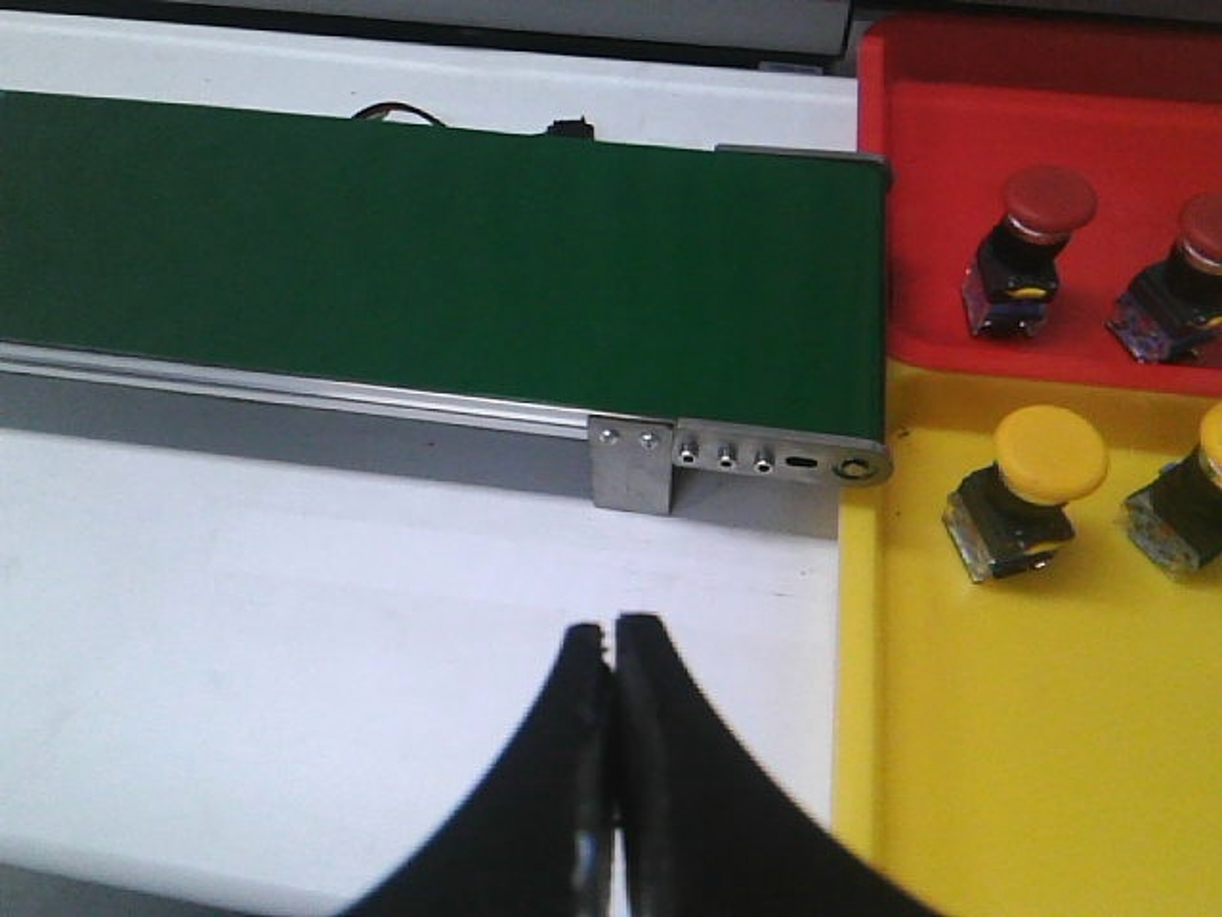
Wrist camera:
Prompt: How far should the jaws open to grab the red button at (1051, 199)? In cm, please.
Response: 3.6 centimetres

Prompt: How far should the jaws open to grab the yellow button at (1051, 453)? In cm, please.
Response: 3.6 centimetres

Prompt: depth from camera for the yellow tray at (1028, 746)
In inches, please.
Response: 13.6 inches

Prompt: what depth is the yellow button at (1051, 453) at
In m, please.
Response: 0.325 metres

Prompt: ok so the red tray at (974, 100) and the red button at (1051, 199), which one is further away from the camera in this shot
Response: The red tray

